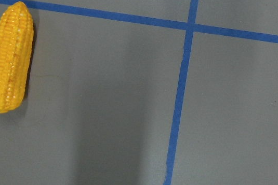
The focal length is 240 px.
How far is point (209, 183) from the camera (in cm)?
31.5
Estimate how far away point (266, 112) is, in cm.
31.7
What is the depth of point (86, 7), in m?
0.322
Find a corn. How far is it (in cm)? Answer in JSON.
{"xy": [14, 61], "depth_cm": 28.2}
